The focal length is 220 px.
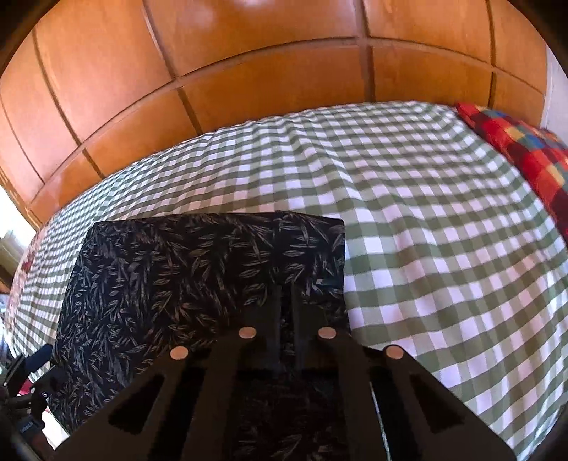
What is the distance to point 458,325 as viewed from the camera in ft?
0.321

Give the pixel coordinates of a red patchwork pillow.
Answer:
[522,149]

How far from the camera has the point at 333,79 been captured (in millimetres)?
315

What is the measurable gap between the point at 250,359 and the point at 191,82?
1.495ft

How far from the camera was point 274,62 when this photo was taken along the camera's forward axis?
297mm

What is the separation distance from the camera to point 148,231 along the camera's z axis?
0.171 meters

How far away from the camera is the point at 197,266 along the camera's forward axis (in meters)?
0.148

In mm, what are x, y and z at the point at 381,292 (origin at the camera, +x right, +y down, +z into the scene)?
(63, 35, 128)

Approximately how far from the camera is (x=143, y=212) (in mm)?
260

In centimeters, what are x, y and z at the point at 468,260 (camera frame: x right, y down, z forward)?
(14.2, 1.7, 12.3)

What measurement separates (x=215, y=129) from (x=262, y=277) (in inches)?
15.32

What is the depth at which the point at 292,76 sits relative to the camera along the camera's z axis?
317mm

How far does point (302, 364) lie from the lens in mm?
66

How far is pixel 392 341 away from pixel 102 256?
0.263 m

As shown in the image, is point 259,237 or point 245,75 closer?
point 259,237

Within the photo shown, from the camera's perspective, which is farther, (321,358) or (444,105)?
(444,105)

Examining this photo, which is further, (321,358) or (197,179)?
(197,179)

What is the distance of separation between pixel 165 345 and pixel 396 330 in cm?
15.3
